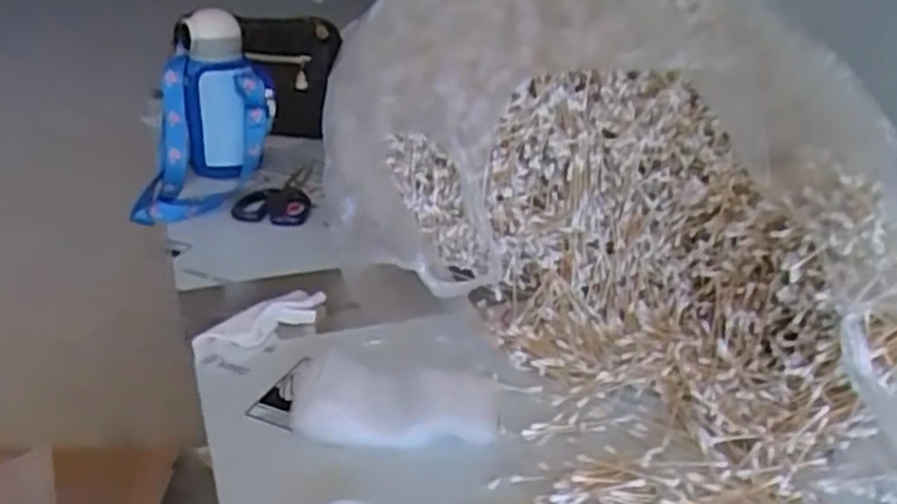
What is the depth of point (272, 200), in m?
1.035
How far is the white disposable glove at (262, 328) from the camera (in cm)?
76.2
